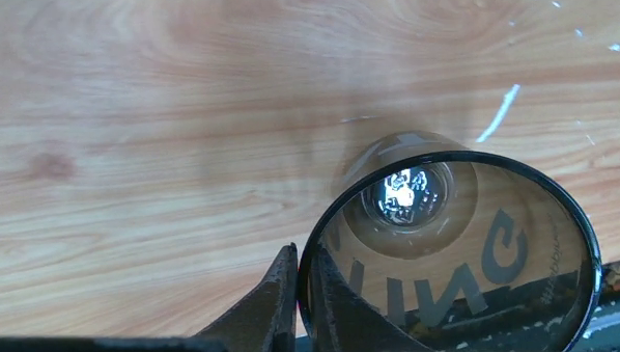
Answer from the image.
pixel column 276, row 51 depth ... 19 centimetres
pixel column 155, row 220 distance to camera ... 20 centimetres
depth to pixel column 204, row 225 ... 21 centimetres
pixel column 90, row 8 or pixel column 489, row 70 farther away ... pixel column 489, row 70
